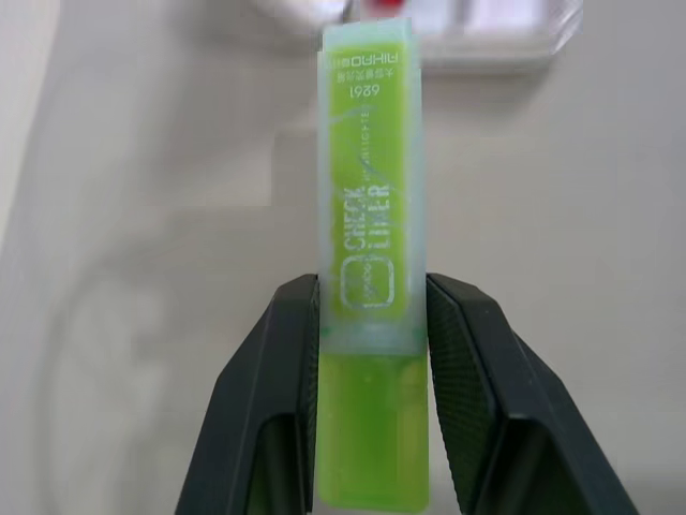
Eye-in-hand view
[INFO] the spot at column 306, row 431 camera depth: 0.06 m
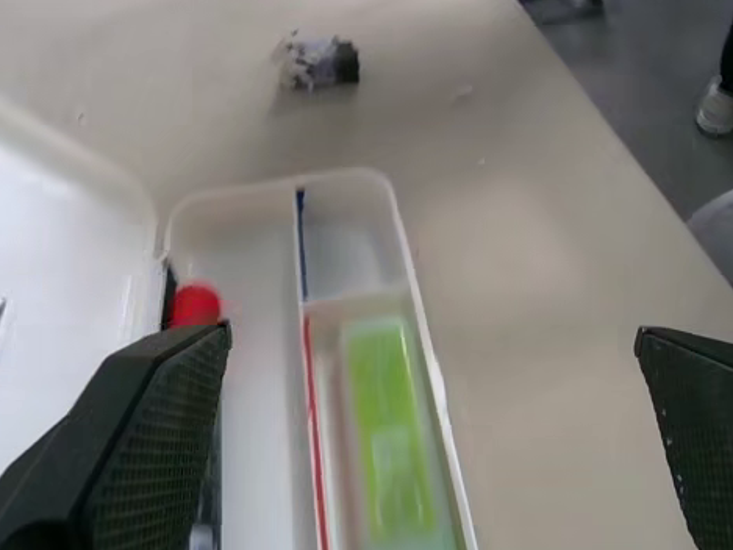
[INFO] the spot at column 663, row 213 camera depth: 0.23 m
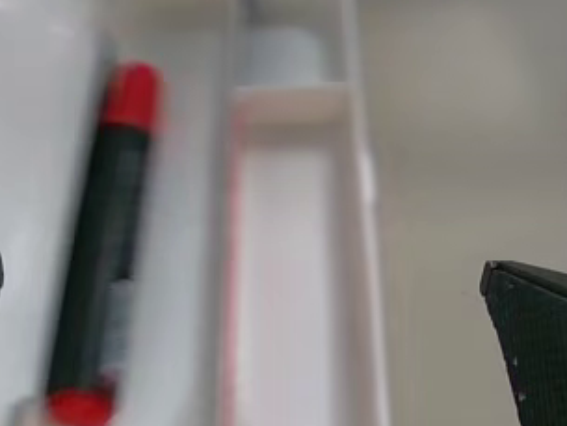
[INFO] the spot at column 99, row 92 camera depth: 0.24 m
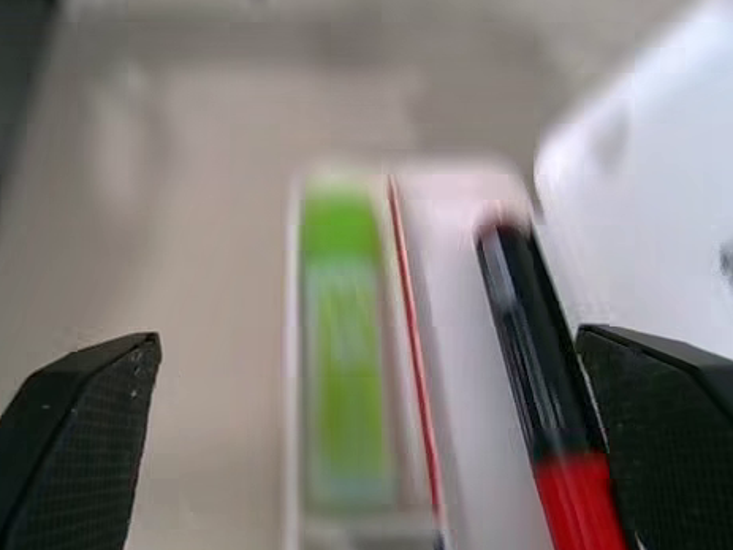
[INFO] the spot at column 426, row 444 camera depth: 0.18 m
